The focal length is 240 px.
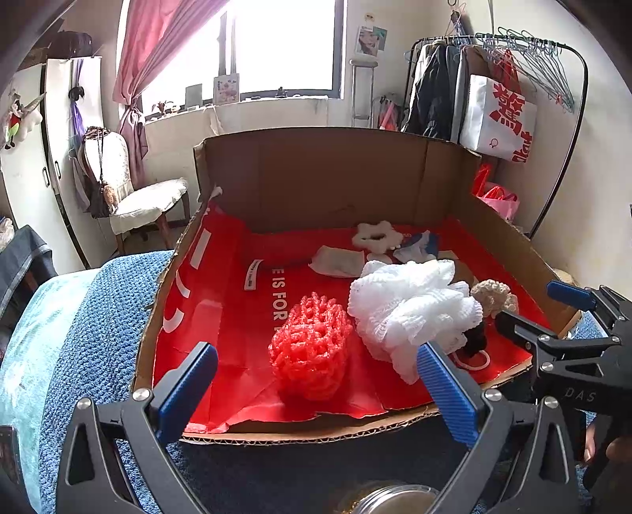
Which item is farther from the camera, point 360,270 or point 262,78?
point 262,78

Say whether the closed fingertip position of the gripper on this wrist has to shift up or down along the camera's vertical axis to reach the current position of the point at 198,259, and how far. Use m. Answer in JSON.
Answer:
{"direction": "up", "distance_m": 0.049}

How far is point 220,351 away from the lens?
6.61 inches

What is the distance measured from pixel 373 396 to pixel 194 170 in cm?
187.9

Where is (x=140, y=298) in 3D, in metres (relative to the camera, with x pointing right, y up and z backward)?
(-0.199, -0.026, -0.219)

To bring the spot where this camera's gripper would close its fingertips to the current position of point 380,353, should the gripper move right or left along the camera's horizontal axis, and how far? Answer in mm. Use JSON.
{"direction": "right", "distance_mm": 45}

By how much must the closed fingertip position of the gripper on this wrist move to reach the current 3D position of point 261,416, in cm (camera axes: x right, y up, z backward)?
(-3.6, -5.7, -0.5)

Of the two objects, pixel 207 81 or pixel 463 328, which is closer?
pixel 463 328

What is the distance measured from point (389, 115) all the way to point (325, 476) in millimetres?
1780

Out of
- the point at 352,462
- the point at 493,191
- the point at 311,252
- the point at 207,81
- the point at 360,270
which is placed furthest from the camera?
the point at 207,81

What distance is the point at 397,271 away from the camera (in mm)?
165

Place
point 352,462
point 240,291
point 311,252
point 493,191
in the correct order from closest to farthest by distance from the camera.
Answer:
point 352,462
point 240,291
point 311,252
point 493,191

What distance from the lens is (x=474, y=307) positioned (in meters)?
0.147

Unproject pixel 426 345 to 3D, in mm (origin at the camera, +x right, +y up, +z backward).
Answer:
(51, -33, -101)

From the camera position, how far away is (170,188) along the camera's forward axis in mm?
1307

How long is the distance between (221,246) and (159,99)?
1.938m

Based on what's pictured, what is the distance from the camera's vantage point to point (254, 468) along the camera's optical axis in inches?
4.57

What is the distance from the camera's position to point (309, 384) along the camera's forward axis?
0.123m

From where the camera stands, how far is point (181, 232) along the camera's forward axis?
5.607 feet

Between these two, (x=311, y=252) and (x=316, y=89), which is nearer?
(x=311, y=252)

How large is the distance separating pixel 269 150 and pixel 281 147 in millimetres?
14

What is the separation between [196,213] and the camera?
22.3cm

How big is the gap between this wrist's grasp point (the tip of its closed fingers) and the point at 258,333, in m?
0.084

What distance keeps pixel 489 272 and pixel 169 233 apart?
5.184ft

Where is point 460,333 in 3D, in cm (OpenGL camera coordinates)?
(9.8, -4.0, -14.1)

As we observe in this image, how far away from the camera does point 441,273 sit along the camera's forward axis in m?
0.157

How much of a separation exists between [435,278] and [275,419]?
140 millimetres
